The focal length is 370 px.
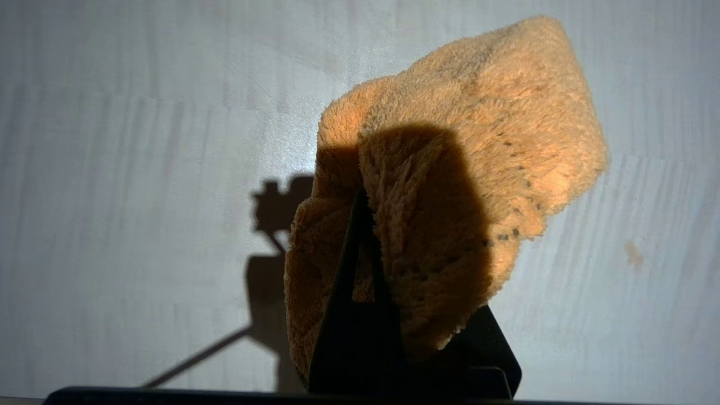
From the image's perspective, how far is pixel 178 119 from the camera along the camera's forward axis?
0.230m

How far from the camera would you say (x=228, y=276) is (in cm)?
23.8

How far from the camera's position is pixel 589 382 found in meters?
0.266

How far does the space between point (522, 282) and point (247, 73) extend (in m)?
0.233

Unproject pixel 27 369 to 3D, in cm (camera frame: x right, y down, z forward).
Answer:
(-21.2, 10.3, 23.2)

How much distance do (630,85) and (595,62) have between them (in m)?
0.031

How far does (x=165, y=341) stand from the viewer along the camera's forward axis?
237mm

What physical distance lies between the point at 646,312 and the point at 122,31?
406mm

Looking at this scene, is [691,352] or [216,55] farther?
[691,352]

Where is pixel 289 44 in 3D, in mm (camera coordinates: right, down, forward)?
(-45, -105, 233)

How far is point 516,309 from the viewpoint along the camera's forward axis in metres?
0.257

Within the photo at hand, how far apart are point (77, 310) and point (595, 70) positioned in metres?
0.381

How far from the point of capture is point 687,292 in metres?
0.268

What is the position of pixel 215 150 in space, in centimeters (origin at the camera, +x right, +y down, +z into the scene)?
(-9.2, -3.7, 23.3)

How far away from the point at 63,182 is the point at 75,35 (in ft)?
0.298

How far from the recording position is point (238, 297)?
0.239 m

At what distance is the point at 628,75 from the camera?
25.4 centimetres

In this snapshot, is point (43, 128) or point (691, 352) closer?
point (43, 128)

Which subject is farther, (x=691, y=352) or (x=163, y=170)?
(x=691, y=352)

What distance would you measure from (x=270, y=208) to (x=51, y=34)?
0.552 ft

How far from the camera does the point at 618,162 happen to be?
25.7cm
